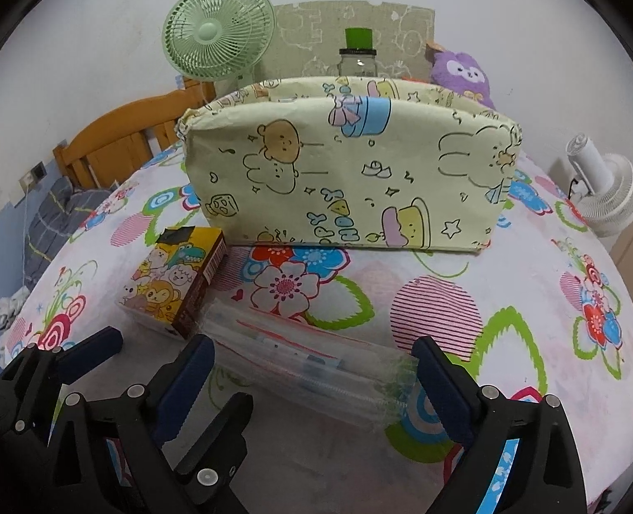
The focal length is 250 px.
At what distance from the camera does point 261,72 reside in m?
0.510

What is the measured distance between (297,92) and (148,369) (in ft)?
0.875

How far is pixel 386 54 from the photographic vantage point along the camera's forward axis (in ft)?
1.444

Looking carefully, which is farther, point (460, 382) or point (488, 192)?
point (488, 192)

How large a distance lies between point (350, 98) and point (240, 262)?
0.125 m

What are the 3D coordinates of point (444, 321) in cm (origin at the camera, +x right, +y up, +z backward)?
(7.3, -3.6, -12.7)

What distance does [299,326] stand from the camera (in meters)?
0.129

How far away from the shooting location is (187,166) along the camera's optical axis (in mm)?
129

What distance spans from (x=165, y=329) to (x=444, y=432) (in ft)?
0.505

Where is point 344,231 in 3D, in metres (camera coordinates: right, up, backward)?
(0.017, 0.016, -0.156)

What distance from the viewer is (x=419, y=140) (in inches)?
4.27

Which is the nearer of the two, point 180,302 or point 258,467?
point 258,467

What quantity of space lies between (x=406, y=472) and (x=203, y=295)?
146mm

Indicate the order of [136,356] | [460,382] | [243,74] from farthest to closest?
[243,74]
[136,356]
[460,382]

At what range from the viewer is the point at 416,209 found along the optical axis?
0.139m

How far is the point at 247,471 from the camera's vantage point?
7.9 cm

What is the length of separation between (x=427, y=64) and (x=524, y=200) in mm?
451

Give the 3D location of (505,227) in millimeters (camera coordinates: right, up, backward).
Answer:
(169, 28, -182)

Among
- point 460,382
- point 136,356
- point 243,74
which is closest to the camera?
point 460,382

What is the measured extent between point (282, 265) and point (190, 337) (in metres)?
0.075

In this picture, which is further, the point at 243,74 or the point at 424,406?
the point at 243,74

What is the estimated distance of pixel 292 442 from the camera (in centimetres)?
9.0

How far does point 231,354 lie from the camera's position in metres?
0.118
